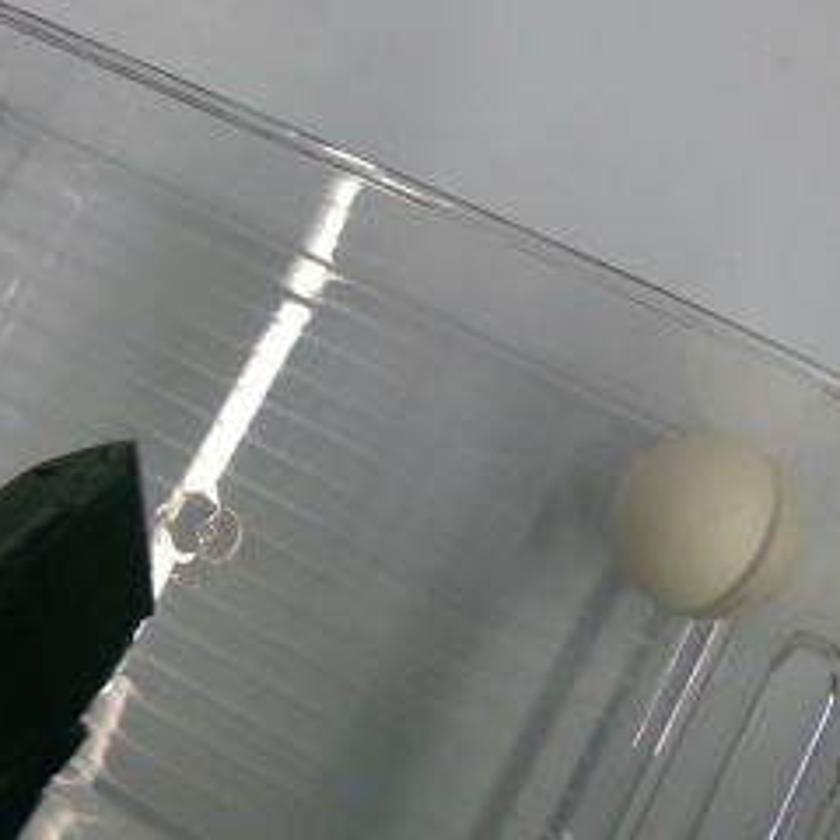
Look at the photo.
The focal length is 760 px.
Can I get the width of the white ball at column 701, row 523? 0.037 meters
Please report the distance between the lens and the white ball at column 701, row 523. 0.152 meters
